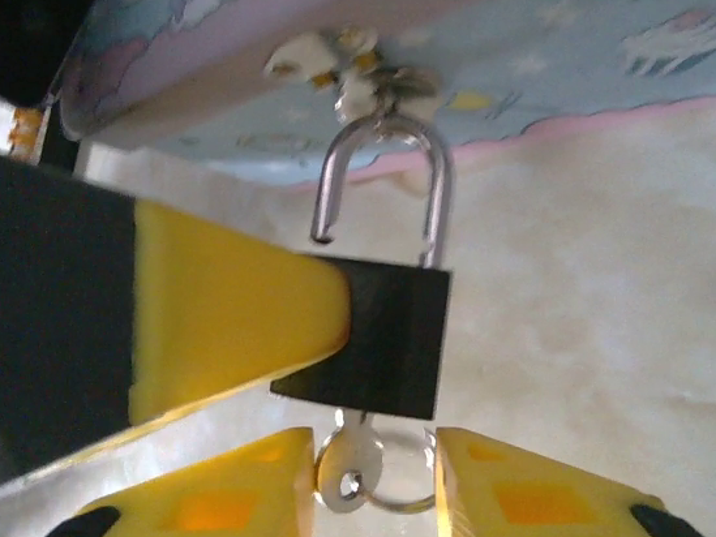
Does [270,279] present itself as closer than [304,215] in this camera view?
Yes

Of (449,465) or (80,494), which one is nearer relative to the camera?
(449,465)

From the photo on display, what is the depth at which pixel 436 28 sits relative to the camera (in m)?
0.083

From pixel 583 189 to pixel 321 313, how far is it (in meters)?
0.069

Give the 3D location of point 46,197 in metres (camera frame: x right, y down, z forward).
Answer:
(-0.049, -0.011, 0.081)

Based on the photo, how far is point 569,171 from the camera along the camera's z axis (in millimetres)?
120

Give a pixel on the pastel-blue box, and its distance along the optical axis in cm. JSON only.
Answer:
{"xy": [544, 59], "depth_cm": 9.2}

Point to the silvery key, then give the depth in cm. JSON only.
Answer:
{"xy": [346, 469], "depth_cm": 10.0}

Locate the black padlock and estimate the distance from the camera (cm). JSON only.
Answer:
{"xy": [377, 339], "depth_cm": 9.8}

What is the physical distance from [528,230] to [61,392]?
102mm

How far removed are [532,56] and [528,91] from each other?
0.047 ft

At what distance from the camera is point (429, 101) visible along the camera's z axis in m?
0.107

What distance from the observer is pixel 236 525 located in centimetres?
6.3

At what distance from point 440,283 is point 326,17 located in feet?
0.165

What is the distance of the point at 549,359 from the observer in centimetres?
11.9

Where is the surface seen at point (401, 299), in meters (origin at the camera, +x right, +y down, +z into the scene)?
(0.008, 0.006, 0.098)

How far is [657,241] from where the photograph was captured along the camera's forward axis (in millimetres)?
106

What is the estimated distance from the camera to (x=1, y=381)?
0.074 m

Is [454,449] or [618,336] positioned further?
[618,336]

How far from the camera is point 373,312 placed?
0.098 metres
